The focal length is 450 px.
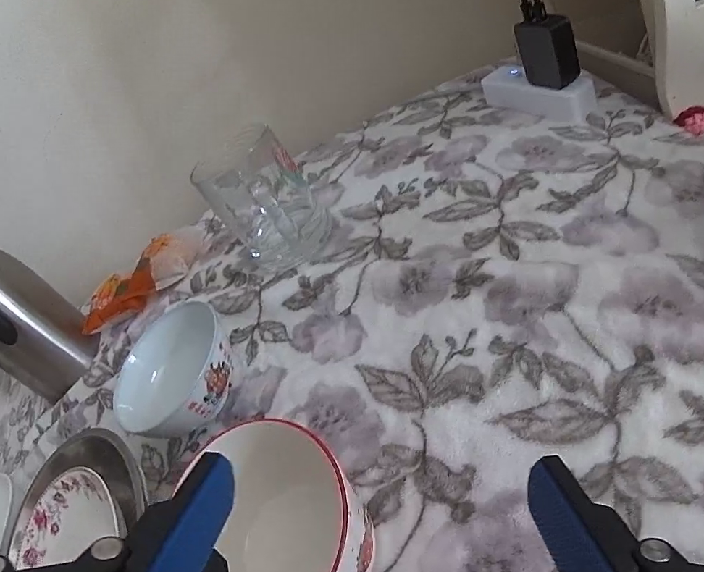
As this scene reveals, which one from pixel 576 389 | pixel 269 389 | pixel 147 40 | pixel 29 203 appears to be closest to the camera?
pixel 576 389

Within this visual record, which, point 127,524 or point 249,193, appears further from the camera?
point 249,193

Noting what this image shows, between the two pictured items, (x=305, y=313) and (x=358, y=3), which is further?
(x=358, y=3)

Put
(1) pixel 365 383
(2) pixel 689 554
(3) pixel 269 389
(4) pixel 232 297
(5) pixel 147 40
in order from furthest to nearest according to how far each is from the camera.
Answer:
(5) pixel 147 40, (4) pixel 232 297, (3) pixel 269 389, (1) pixel 365 383, (2) pixel 689 554

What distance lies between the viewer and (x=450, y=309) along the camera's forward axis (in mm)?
281

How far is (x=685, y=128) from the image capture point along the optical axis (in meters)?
0.288

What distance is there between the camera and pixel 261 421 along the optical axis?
21.5 centimetres

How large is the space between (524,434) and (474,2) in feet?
1.767

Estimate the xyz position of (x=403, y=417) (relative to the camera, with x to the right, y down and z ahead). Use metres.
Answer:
(0.029, 0.075, 0.246)

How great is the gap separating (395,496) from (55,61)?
63.2cm

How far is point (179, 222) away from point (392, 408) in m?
0.494

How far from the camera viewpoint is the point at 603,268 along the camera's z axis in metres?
0.245

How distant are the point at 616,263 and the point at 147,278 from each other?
0.458 m

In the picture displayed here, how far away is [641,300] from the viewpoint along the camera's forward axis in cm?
21.8

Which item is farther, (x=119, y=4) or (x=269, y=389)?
(x=119, y=4)

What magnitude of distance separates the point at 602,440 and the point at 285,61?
0.536 metres

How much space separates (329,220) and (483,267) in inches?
6.52

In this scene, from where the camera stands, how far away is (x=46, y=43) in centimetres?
42.0

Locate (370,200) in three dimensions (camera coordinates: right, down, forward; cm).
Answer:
(1.7, -8.0, 40.9)

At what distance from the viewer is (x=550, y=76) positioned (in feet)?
1.133

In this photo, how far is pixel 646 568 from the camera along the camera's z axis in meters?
0.053

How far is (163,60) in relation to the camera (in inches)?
18.98

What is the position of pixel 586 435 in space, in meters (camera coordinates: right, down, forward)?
(0.116, 0.072, 0.189)
